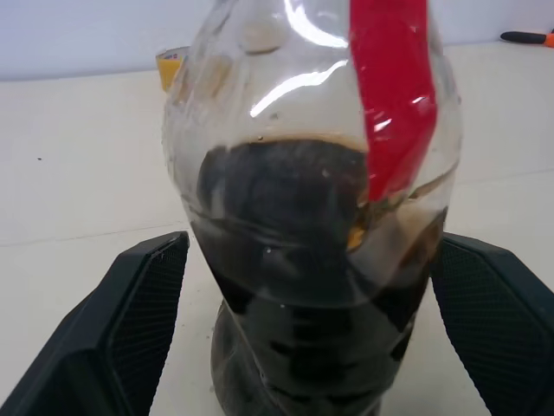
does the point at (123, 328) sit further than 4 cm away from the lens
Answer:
yep
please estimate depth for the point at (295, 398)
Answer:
It's 7 cm away.
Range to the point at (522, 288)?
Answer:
The camera is 7 cm from the point at (522, 288).
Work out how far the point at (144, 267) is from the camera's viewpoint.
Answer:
About 7 cm.
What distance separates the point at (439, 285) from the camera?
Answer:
I'd say 9 cm.
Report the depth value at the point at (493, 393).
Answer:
That's 7 cm.
